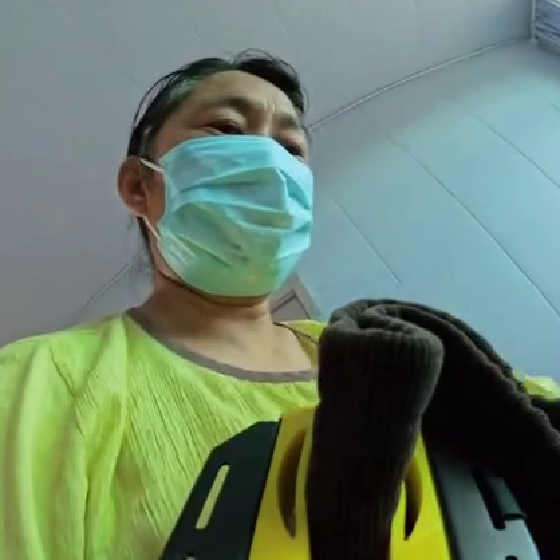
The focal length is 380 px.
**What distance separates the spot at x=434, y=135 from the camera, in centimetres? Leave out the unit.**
306.8

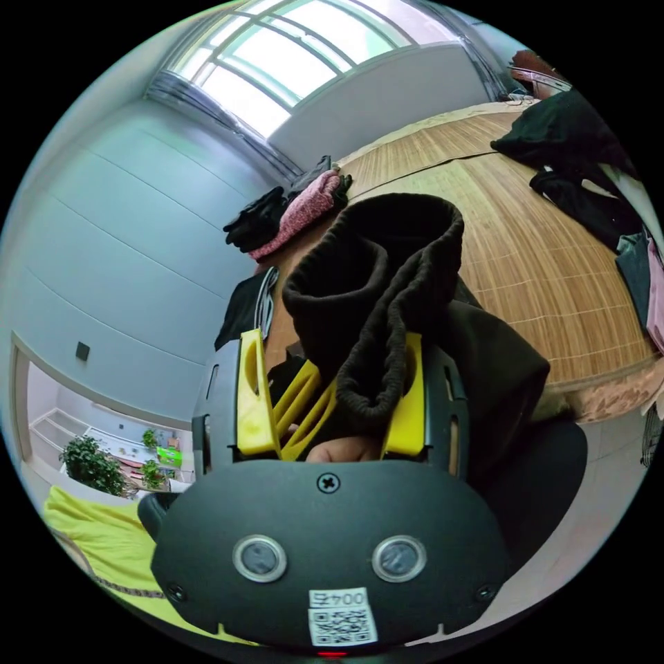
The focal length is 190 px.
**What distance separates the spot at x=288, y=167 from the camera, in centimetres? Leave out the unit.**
209.3

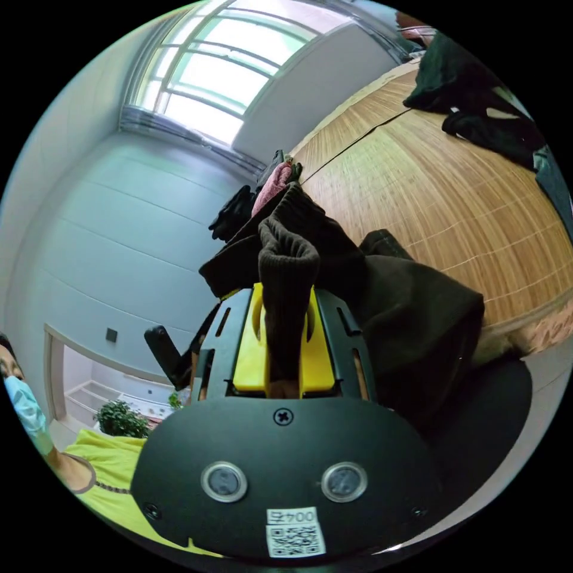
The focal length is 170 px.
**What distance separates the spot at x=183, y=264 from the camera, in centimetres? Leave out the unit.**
180.4

